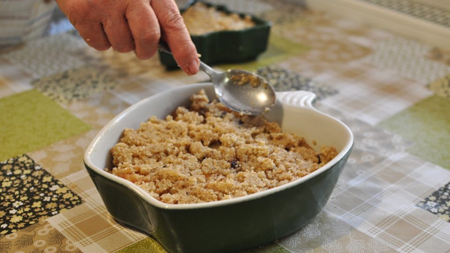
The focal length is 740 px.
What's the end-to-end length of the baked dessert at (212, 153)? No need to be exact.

It's about 18 centimetres long.

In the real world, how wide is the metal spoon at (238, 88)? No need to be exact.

4 centimetres

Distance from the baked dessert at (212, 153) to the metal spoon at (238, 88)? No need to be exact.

Best guess: 9 centimetres.

